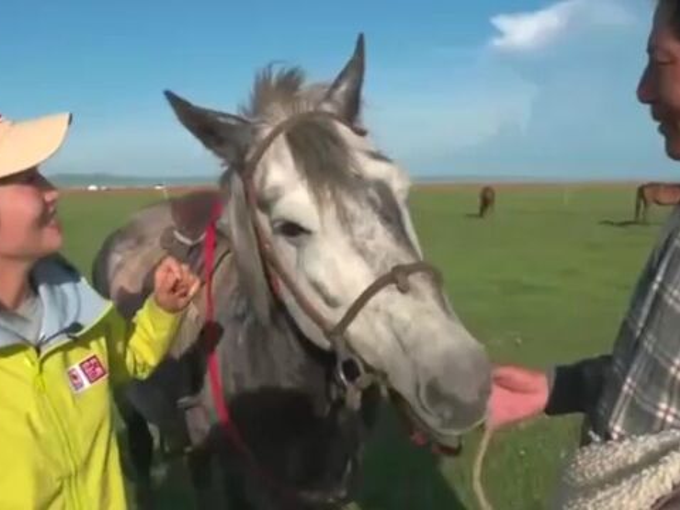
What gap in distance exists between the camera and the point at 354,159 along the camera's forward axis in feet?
12.0

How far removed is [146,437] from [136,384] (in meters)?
1.23

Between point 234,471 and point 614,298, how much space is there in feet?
49.0

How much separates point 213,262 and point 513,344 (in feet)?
30.8

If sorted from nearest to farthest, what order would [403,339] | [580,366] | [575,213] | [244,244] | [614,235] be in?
1. [580,366]
2. [403,339]
3. [244,244]
4. [614,235]
5. [575,213]

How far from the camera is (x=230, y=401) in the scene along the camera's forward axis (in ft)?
14.4

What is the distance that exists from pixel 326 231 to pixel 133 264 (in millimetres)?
2908

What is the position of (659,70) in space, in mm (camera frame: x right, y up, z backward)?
(578, 335, -1808)

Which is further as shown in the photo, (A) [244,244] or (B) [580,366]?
(A) [244,244]

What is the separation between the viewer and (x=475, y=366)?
317 centimetres

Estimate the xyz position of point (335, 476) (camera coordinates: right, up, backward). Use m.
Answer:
(-0.02, -0.98, -4.44)

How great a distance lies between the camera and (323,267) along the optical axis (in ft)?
11.6

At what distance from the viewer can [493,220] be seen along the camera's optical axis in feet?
140

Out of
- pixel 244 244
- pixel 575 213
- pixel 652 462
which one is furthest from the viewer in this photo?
pixel 575 213

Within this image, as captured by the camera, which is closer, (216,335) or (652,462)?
(652,462)

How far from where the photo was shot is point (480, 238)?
32836mm

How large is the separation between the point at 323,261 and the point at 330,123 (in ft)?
2.01

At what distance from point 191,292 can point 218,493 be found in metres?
2.18

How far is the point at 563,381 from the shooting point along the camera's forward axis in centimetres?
241

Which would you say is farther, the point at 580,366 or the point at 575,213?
the point at 575,213

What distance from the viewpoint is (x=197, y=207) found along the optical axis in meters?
5.05

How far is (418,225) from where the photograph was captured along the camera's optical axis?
38.5 meters

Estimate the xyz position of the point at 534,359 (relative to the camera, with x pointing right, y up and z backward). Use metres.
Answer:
(2.32, -1.24, -11.92)
